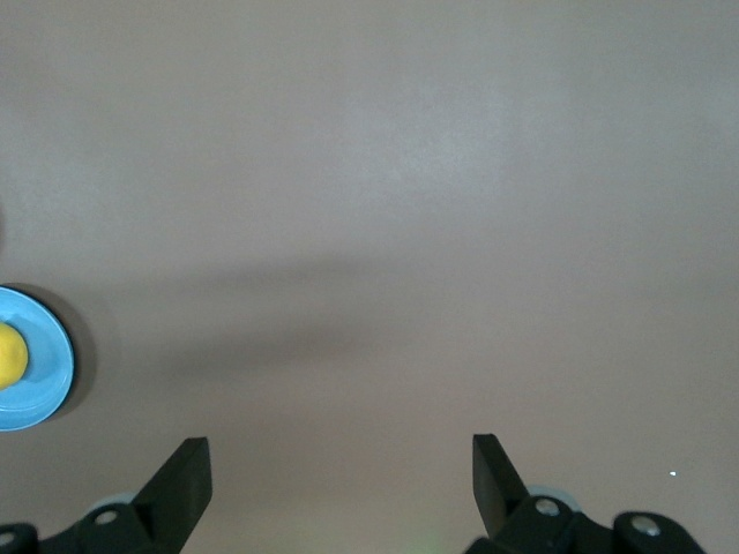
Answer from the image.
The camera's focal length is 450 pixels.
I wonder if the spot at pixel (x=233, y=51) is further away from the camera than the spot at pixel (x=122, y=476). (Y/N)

N.

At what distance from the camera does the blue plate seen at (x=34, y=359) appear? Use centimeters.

Somewhere near 59 centimeters.

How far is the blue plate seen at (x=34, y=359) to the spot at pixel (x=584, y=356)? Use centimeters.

I get 74 centimeters.

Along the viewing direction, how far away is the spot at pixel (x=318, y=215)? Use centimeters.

Maybe 57 centimeters.

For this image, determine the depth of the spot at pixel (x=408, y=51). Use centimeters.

Around 54 centimeters.

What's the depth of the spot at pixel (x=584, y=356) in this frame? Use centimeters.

61 centimeters.

